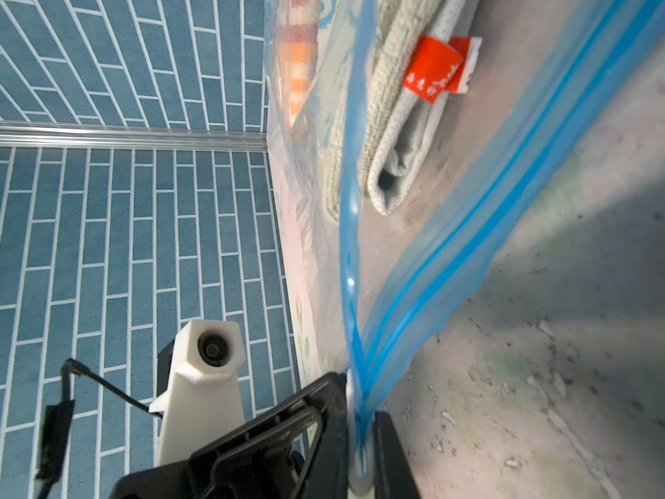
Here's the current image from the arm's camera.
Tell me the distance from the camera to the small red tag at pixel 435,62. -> 9.5 centimetres
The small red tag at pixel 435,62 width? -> 1.4 centimetres
